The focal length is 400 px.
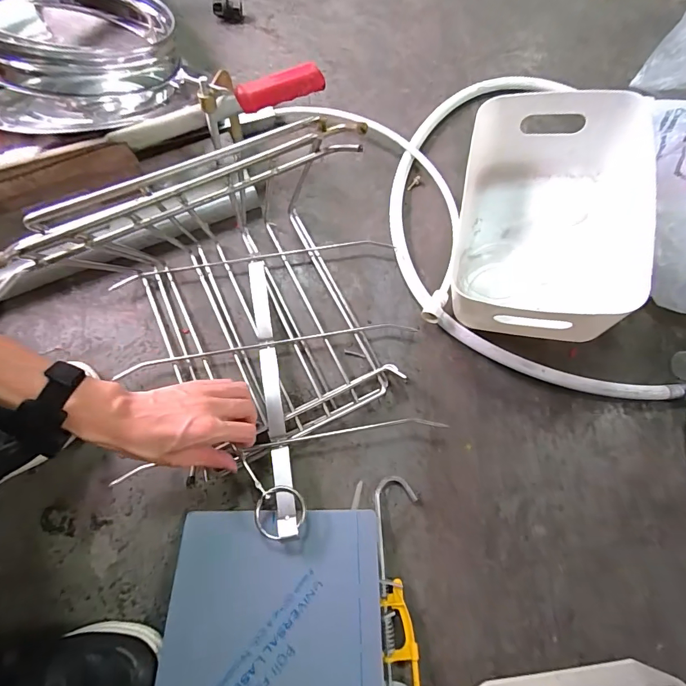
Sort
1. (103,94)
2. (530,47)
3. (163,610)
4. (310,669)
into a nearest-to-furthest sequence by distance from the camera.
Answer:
(310,669)
(163,610)
(103,94)
(530,47)

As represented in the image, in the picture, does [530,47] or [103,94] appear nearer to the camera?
[103,94]

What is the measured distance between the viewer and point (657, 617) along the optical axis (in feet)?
1.468

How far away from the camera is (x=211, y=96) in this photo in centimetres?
47.5

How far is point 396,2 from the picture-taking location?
74.6 cm

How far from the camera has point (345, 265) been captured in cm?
57.1

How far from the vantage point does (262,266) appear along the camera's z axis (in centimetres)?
55.7

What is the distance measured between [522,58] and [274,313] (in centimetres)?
65.2

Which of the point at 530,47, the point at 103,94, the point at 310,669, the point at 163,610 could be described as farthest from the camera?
the point at 530,47

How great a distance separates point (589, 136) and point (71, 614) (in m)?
0.867

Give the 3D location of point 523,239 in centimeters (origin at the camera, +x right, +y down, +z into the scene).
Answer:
(25.4, -14.5, 55.5)

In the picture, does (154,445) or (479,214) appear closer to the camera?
(154,445)

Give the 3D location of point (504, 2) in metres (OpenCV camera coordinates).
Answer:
(0.310, -0.653, 0.758)

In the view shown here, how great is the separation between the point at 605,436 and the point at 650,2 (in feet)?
2.760

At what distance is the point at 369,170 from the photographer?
62.6 cm

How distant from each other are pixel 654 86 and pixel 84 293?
0.948 m

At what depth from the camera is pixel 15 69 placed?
1.706 feet

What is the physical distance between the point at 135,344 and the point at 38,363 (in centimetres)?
16.6

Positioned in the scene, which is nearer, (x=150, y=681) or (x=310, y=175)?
(x=150, y=681)

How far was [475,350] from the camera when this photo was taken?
0.525 m

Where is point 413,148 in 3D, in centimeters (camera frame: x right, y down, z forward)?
(11.0, -30.5, 61.9)

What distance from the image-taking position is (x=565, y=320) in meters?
0.424

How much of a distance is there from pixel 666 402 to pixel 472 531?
314 mm
